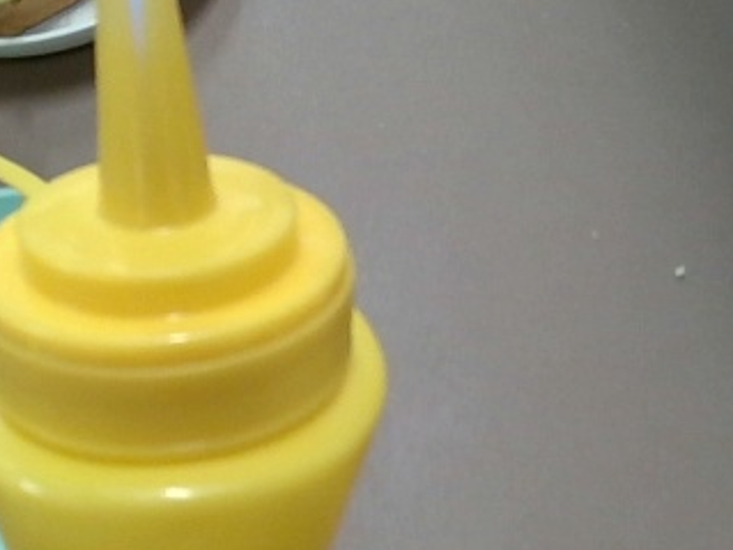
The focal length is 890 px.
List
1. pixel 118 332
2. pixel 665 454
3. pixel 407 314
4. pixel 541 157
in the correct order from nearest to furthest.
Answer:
pixel 118 332 < pixel 665 454 < pixel 407 314 < pixel 541 157

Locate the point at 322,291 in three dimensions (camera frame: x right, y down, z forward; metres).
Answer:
(-0.004, 0.002, 0.083)

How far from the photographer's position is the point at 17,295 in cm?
7.8

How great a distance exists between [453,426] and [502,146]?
0.13 metres

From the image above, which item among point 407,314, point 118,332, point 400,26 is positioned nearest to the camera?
point 118,332

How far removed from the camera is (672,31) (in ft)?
1.41

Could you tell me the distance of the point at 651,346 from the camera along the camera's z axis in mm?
346

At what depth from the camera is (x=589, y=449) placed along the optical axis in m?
0.32

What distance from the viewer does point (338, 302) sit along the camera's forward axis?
8.4 cm

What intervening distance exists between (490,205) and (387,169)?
0.05 metres

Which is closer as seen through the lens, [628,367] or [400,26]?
[628,367]

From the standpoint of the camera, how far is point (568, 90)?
1.340ft

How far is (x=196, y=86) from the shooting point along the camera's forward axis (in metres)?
0.41

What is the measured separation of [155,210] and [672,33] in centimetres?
39.6

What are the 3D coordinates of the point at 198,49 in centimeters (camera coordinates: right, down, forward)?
(-7.9, -10.4, 41.6)

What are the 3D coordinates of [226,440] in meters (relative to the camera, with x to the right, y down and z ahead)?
(-0.013, 0.015, 0.080)

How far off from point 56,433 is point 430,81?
0.35m

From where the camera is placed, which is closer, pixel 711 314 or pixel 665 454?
pixel 665 454

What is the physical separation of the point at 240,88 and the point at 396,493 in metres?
0.20

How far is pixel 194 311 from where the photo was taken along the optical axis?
0.258ft

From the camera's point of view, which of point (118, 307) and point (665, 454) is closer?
point (118, 307)

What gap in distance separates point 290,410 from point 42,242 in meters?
0.03

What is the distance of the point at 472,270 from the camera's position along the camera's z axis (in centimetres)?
36.1
